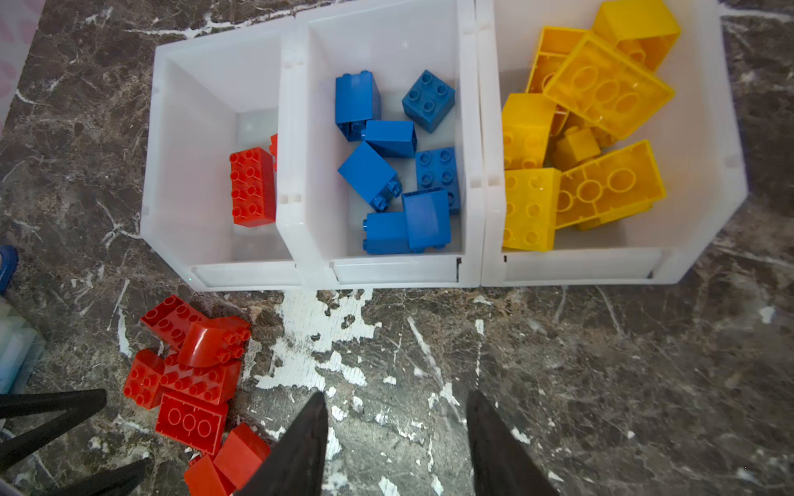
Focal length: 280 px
- Compute the lateral displacement of the long red lego at (252, 162) from the center of the fingertips. No need to be exact.
- 132 mm to the left.
- What forward distance along the gripper's axis separates the fingertips from the long red lego at (252, 162)? No need to be exact.
- 198 mm.
